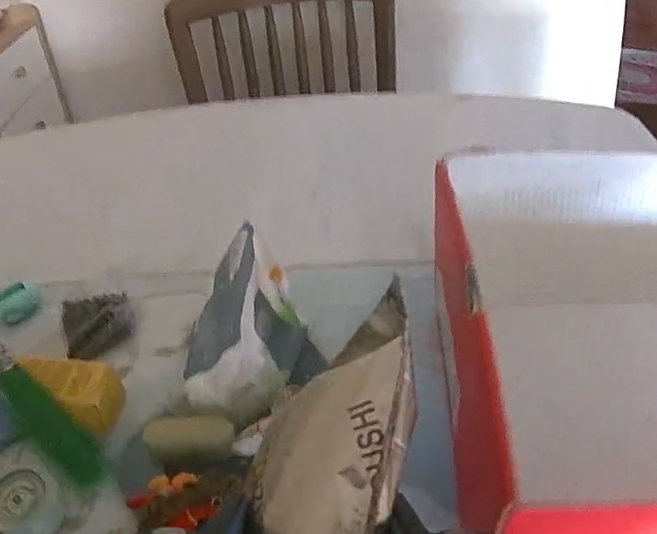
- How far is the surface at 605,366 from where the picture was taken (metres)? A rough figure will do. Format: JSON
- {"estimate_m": 0.34}
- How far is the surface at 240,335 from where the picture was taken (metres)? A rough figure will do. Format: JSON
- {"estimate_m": 0.30}
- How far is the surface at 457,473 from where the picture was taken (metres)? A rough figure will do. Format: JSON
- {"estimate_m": 0.29}
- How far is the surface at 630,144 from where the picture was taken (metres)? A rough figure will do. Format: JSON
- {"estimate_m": 0.55}
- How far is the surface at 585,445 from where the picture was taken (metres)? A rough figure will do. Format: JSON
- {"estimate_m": 0.30}
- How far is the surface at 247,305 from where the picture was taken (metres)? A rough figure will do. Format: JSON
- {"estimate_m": 0.32}
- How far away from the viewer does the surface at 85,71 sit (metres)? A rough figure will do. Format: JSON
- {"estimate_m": 1.31}
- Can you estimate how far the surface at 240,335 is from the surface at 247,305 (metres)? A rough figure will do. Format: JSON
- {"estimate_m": 0.02}
